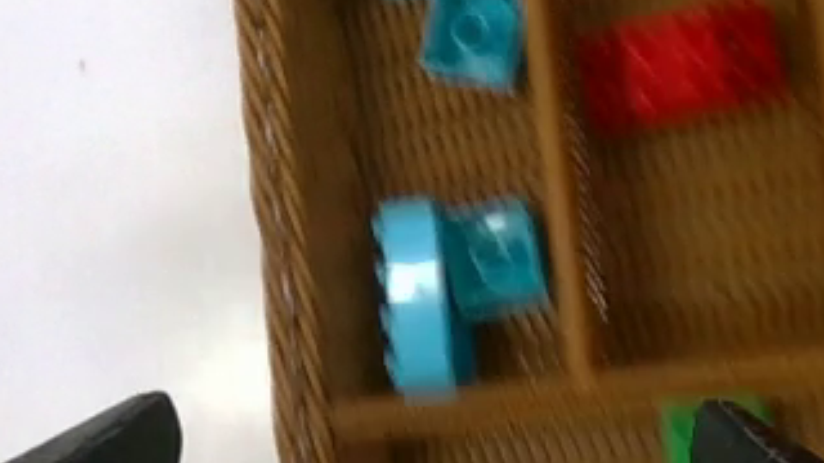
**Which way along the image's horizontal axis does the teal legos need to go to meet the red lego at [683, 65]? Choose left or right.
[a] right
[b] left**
[a] right

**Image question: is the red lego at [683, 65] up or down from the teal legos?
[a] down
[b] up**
[b] up

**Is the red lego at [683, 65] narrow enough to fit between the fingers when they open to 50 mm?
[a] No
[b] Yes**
[b] Yes

